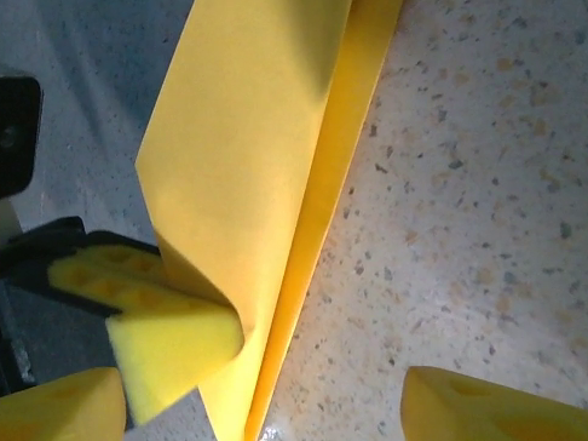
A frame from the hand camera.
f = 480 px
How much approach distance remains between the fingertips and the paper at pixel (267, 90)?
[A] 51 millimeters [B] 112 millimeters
[A] 51 millimeters
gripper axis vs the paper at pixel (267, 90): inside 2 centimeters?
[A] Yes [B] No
[B] No
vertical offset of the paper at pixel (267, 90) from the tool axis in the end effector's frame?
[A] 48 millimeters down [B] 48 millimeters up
[B] 48 millimeters up
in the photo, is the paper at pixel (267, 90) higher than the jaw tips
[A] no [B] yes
[B] yes
